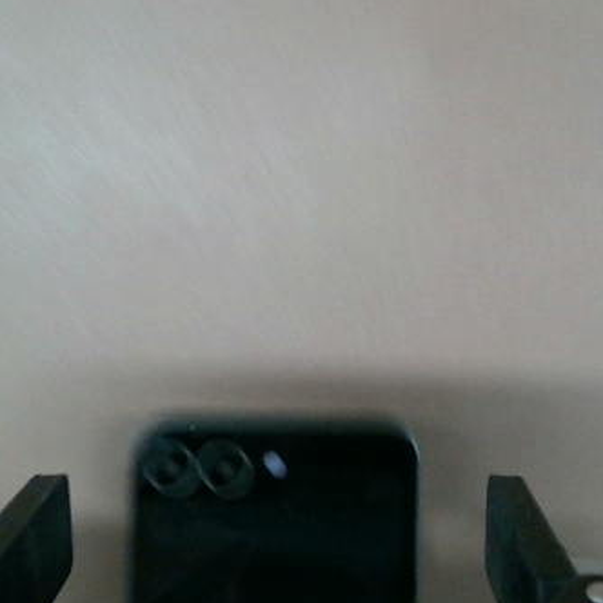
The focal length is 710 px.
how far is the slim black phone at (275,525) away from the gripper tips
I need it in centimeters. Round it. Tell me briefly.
The slim black phone at (275,525) is located 2 centimeters from the end effector's fingertips.
